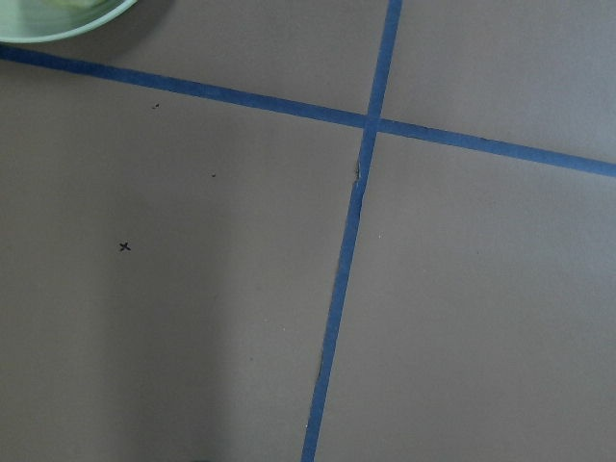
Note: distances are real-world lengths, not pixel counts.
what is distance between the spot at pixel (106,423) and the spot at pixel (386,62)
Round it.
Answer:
It's about 0.35 metres.
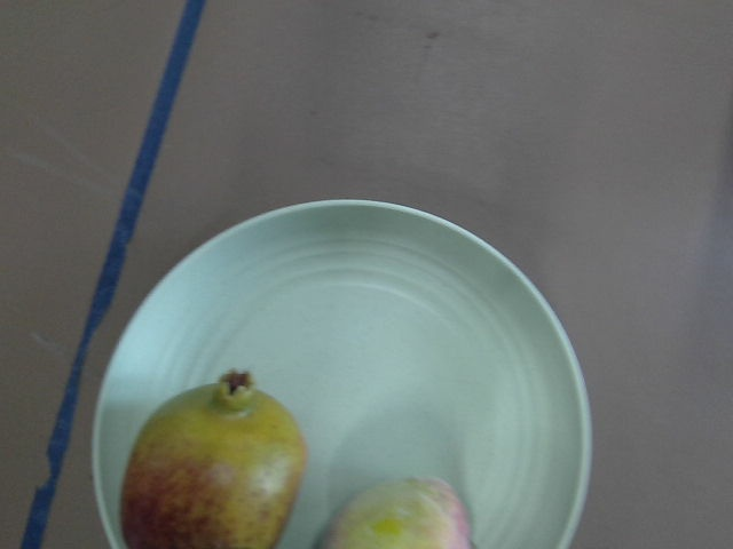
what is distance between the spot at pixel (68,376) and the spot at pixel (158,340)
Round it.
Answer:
It's about 0.06 metres.
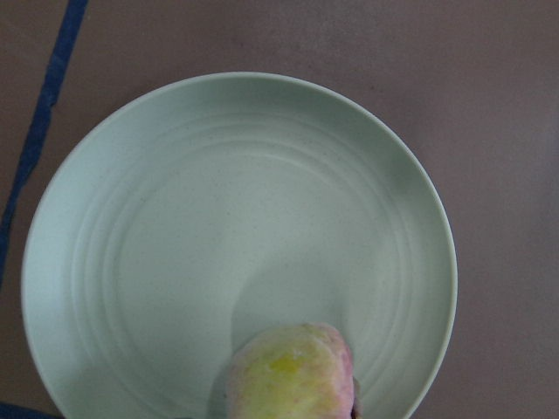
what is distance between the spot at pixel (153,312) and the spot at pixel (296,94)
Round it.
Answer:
It's about 0.15 metres.
